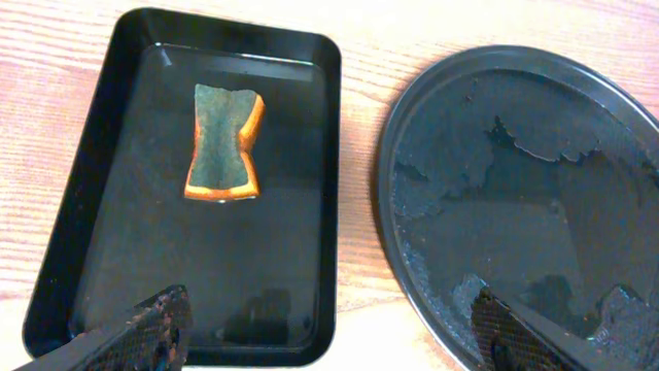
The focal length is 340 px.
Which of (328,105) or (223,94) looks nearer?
(223,94)

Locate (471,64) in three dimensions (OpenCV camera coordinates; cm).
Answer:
(15.1, -13.4, 36.4)

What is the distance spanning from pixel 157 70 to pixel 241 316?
9.06 inches

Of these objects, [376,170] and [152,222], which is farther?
[376,170]

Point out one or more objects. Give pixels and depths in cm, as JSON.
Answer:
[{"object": "sponge", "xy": [223, 144], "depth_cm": 26.3}, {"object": "rectangular tray", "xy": [113, 155], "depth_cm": 27.1}]

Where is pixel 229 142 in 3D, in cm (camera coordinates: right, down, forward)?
(-8.2, -3.5, 26.4)

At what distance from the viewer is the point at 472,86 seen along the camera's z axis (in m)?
0.36

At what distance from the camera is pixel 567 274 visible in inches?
12.26

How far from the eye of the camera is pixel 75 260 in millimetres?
234

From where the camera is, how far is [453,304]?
28.4cm

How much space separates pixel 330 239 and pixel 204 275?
10.1cm

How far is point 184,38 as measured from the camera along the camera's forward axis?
1.001 ft

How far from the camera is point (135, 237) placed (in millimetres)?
256

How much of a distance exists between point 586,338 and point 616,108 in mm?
257

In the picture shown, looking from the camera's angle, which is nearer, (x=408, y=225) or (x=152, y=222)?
(x=152, y=222)

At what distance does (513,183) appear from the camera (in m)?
0.33

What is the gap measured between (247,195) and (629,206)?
1.278 feet

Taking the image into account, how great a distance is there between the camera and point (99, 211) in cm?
25.7
